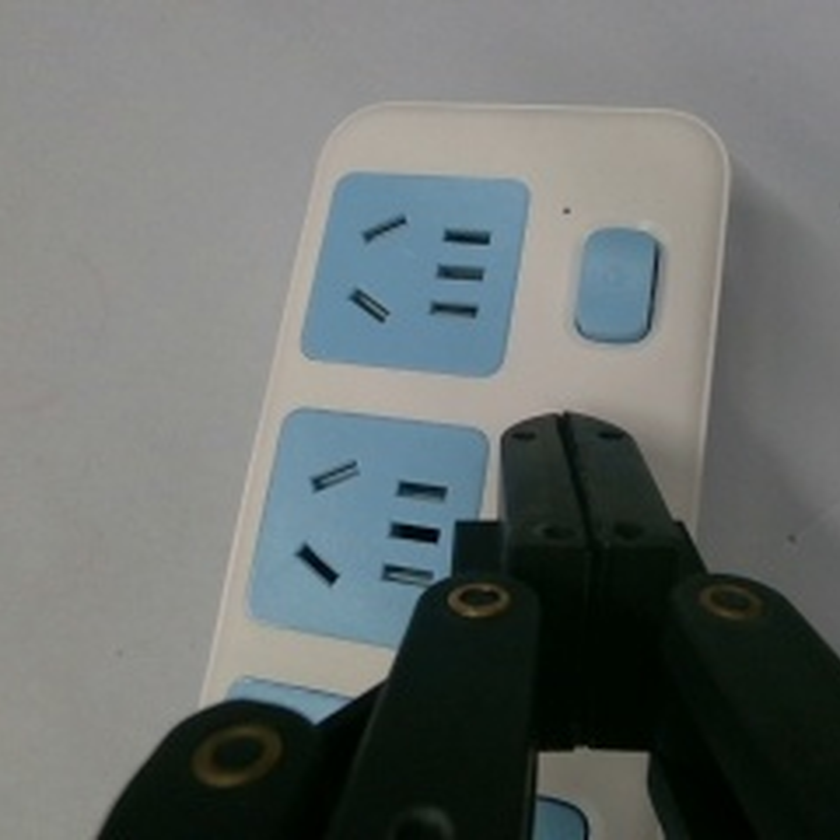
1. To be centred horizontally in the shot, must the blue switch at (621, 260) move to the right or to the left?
Left
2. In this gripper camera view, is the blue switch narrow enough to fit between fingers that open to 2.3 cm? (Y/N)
Y
